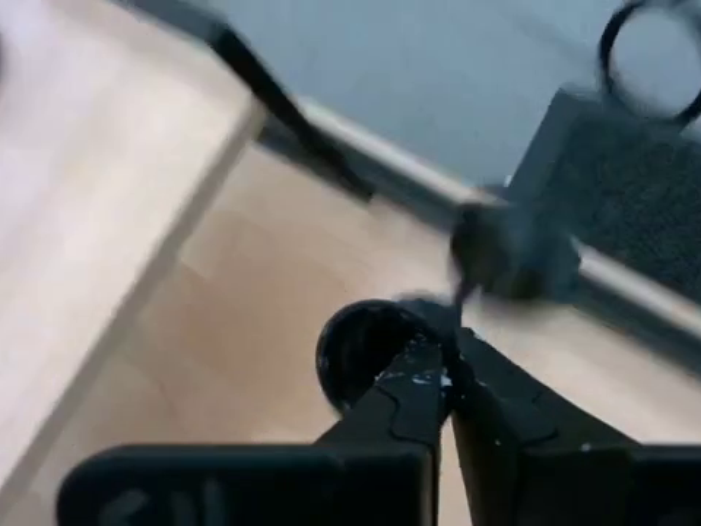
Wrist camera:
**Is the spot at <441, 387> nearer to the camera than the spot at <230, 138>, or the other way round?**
the spot at <441, 387>

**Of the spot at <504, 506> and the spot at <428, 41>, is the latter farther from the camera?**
yes

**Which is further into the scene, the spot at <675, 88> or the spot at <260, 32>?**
the spot at <260, 32>

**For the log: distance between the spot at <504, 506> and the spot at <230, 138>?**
16.1cm

